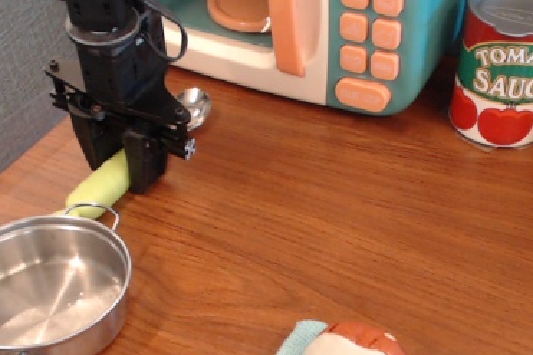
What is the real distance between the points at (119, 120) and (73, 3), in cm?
8.1
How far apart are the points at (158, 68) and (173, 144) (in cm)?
4.8
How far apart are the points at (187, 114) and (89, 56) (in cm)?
6.2
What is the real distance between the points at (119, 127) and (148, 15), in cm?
7.1
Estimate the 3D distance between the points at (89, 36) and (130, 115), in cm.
6.5
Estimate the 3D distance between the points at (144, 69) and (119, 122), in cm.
3.7
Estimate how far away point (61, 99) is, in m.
0.54
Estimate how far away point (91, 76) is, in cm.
50.2
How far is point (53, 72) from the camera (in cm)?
52.7
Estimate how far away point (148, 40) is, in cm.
50.3
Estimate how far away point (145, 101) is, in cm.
50.9
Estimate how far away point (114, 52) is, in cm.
48.0
